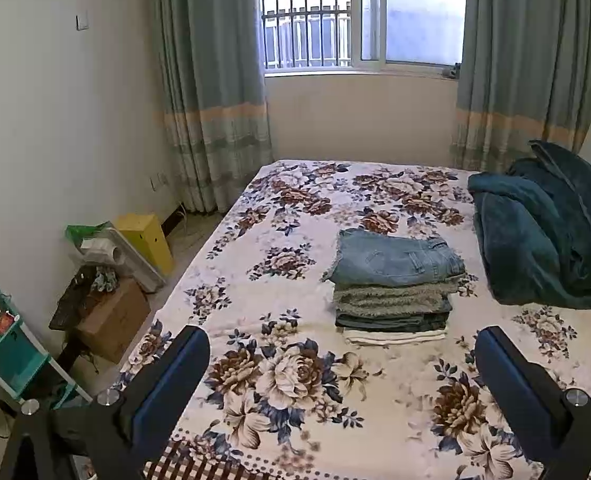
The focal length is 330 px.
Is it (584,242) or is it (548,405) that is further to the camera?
(584,242)

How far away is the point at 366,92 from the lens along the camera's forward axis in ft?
5.841

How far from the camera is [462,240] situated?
3.861 ft

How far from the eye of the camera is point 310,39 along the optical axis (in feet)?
6.060

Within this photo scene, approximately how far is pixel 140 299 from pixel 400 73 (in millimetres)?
1994

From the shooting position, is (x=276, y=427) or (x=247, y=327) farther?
(x=247, y=327)

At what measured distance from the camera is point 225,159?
2203 mm

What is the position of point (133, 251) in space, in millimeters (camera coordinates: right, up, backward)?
(-877, -62, -1586)

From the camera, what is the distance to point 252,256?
49.27 inches

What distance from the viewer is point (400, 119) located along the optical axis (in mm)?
1813

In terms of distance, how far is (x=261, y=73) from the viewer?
1.819m

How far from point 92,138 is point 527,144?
8.568 feet

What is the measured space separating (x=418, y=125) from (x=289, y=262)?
1260 millimetres

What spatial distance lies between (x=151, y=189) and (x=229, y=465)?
1995 mm

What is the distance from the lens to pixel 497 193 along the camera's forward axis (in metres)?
1.156

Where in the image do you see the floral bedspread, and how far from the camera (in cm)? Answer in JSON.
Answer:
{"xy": [317, 382], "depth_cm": 78.9}

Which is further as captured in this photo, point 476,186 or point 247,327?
point 476,186

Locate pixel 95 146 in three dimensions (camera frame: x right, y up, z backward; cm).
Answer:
(-119.7, 53.0, -158.2)
